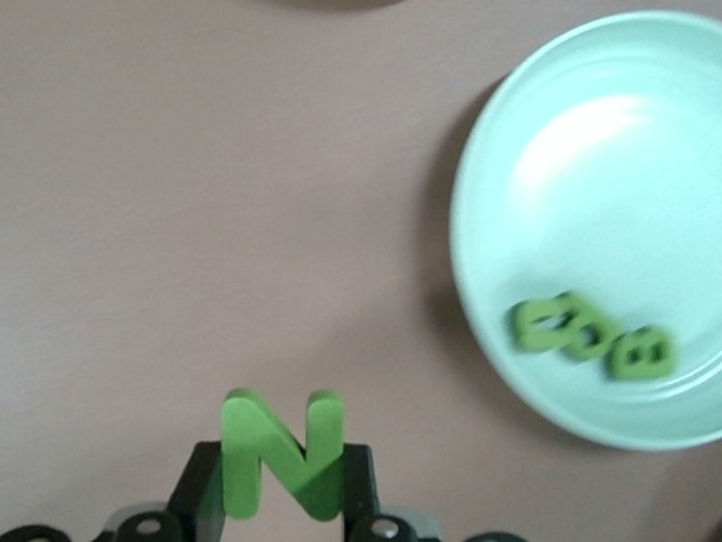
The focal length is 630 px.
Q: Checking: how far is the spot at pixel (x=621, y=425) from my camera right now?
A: 29.4 cm
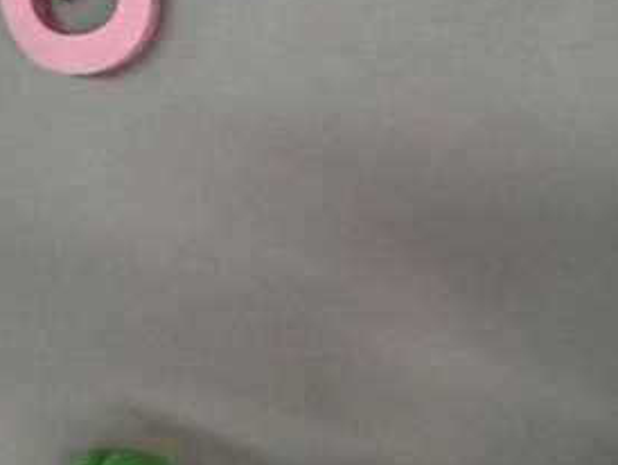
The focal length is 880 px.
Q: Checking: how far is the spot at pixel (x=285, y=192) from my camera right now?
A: 18.8 cm
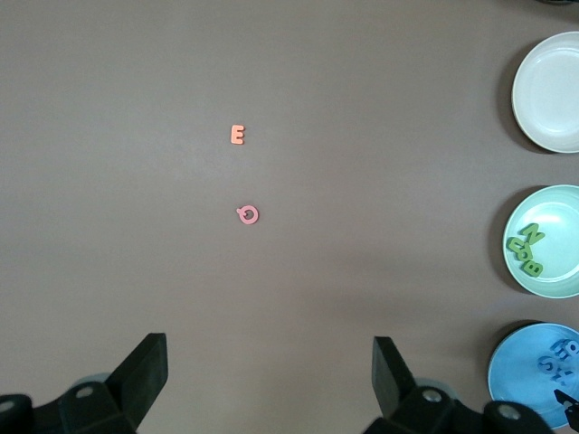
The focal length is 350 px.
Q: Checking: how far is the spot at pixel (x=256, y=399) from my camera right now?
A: 64.8 cm
